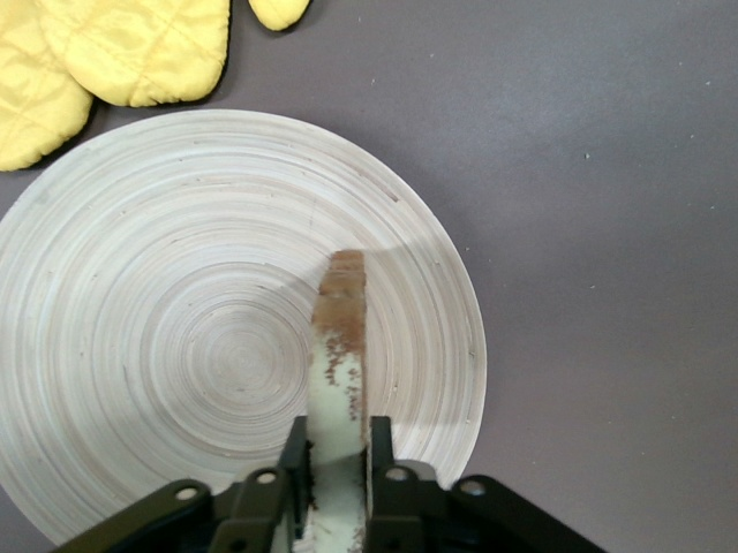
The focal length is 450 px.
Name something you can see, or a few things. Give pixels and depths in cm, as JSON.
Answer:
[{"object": "toast", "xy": [337, 346], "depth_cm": 14.0}]

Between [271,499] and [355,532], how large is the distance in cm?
4.2

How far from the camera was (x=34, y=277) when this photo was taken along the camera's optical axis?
0.25 m

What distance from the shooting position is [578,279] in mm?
305

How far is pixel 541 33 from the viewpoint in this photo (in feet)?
0.92

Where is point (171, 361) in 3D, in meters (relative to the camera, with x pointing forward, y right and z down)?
(0.277, -0.125, 0.052)

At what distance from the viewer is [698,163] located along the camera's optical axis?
0.29m

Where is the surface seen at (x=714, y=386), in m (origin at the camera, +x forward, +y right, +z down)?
(0.321, 0.249, 0.079)

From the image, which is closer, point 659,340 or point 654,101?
point 654,101

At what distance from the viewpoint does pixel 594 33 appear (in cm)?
28.0

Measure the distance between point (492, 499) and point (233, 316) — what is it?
0.21m

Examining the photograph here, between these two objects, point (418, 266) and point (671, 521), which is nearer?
point (418, 266)

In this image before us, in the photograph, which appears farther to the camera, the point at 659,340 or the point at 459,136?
the point at 659,340

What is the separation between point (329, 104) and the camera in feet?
0.92

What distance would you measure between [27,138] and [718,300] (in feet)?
1.50

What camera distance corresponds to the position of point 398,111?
0.28 metres

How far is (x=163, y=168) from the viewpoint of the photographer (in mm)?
247

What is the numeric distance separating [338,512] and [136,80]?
0.821 feet
